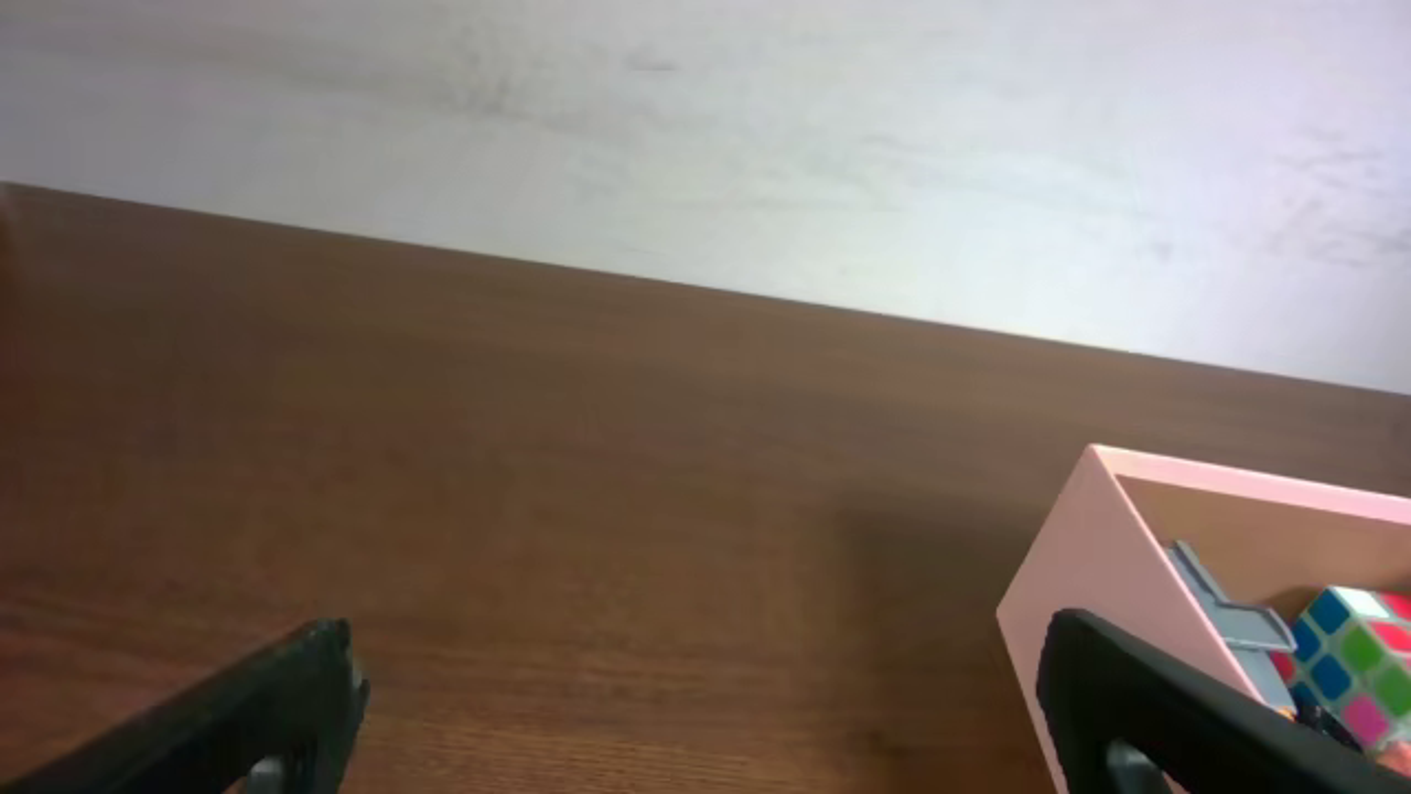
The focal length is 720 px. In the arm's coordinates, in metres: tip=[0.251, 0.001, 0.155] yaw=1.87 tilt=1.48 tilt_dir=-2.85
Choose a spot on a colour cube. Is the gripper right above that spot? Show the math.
Colour cube: at (1345, 671)
Where the gripper would land: below the image
Gap right in the image ≈ 0.290 m
Gap up in the image ≈ 0.130 m
Image right, in the arm's axes = (cos(yaw), sin(yaw)) = (cos(1.87), sin(1.87)) = (-0.295, 0.956)
Image up, in the arm's axes = (-sin(yaw), cos(yaw)) = (-0.956, -0.295)
Move = gap right × image right + gap up × image up = 0.290 × (-0.295, 0.956) + 0.130 × (-0.956, -0.295) = (-0.210, 0.239) m
New position = tip + move = (0.251, 0.001) + (-0.210, 0.239) = (0.041, 0.240) m
Length of the move = √((-0.210)² + 0.239²) = 0.318 m
Lined up (within 0.02 m)? 0.318 ≥ 0.02, so no
